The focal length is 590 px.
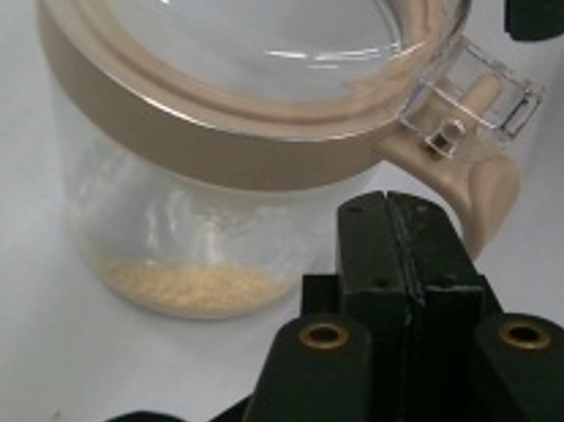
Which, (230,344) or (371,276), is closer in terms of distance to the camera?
(371,276)

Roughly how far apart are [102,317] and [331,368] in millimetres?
114

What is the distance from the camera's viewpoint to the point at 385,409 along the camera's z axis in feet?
0.274

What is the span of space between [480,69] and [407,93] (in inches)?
0.72

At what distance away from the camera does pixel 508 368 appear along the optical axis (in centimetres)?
6.5

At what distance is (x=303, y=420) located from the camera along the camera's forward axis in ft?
0.196

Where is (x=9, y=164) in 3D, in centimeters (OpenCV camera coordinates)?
(-8.1, -1.4, 18.4)

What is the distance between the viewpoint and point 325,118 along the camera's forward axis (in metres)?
0.109

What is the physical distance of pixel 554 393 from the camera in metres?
0.061

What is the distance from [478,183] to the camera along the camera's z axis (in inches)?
4.07

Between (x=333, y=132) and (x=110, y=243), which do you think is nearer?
(x=333, y=132)

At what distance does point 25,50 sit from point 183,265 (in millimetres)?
94

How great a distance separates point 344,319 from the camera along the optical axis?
7.8cm

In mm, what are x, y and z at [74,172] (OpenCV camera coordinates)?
(-63, -12, 187)

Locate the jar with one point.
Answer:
(197, 181)

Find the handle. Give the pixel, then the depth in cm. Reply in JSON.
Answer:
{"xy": [478, 186], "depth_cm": 10.3}

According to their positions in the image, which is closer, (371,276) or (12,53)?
(371,276)

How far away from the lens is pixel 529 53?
0.271 metres
